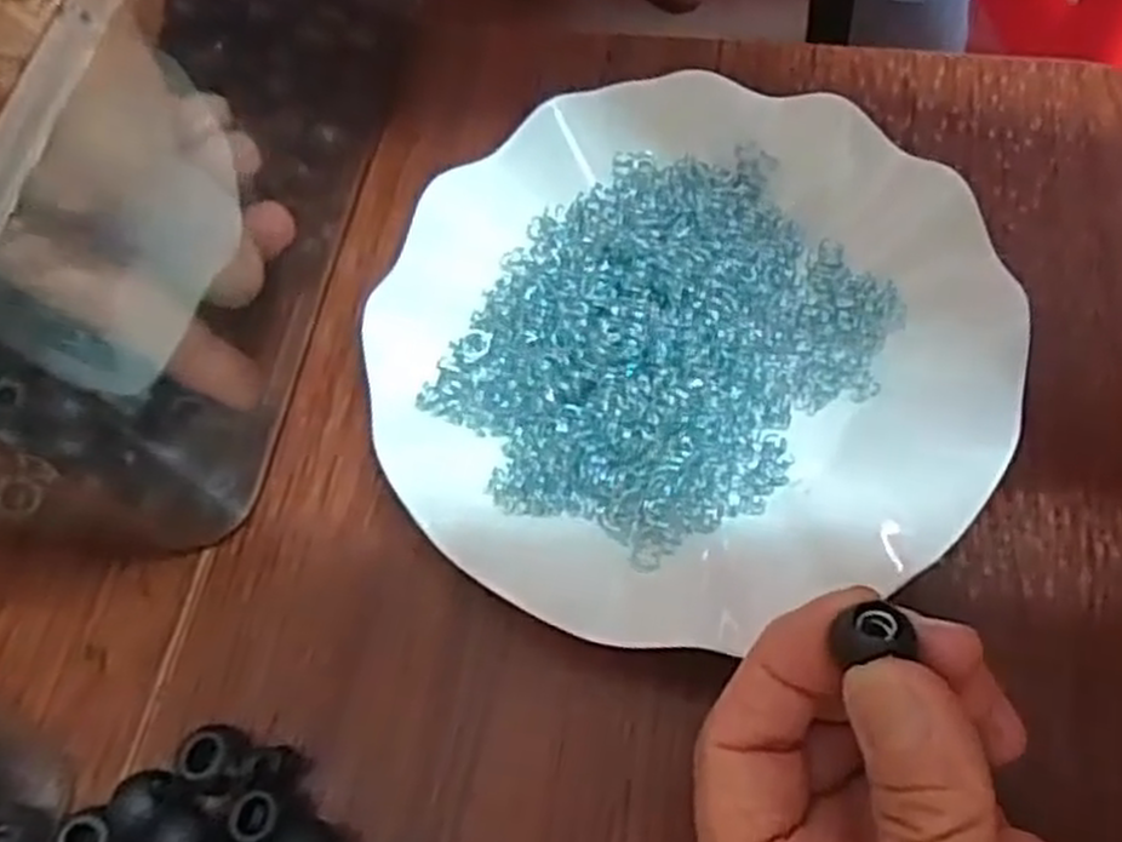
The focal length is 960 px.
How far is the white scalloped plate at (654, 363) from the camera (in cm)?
28.8
